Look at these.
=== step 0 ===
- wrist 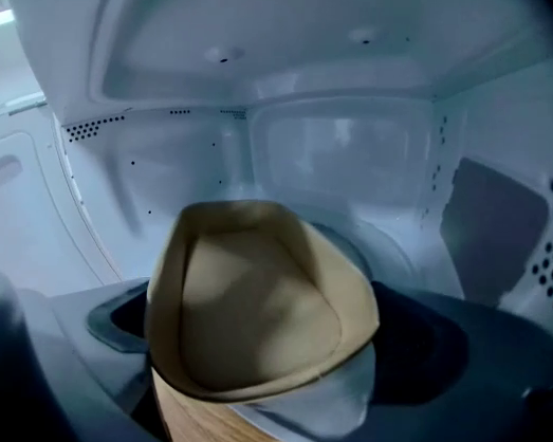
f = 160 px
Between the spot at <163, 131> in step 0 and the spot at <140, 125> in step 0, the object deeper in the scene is the spot at <163, 131> in step 0.
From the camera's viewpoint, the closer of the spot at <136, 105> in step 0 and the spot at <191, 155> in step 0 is the spot at <136, 105> in step 0.
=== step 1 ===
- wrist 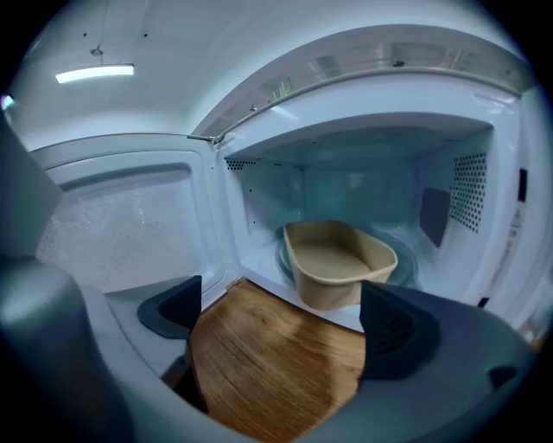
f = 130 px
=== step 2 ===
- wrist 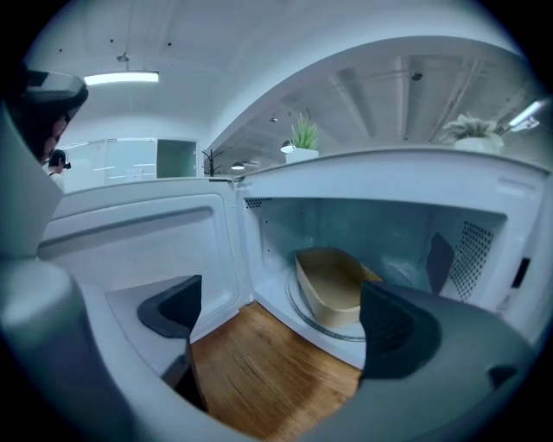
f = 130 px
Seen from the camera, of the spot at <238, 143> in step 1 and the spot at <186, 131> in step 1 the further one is the spot at <186, 131> in step 1.
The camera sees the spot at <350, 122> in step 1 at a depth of 8.9 centimetres.
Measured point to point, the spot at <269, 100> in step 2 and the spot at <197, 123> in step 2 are 226.3 centimetres apart.
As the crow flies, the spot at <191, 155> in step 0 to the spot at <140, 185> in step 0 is 9.6 centimetres.
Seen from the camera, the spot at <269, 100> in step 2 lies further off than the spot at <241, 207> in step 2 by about 101.1 centimetres.
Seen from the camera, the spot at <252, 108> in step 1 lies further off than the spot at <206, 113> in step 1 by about 109.5 centimetres.
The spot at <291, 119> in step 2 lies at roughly 338.4 centimetres from the camera.
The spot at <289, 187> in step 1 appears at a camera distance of 36.9 centimetres.
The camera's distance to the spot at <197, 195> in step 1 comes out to 16.8 centimetres.
